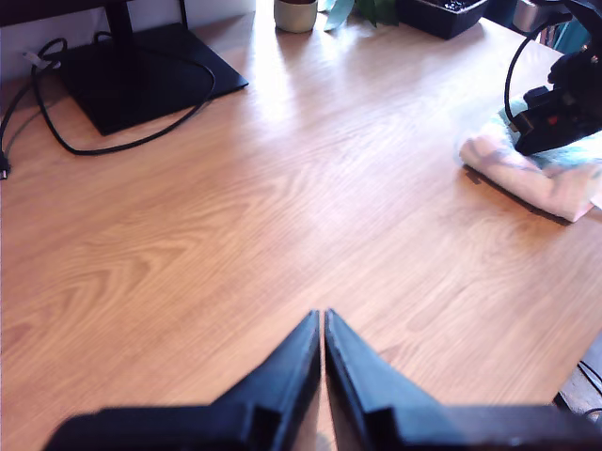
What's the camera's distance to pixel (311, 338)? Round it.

4 inches

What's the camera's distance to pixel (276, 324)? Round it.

13 inches

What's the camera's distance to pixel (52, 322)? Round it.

12 inches

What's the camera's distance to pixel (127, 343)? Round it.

12 inches

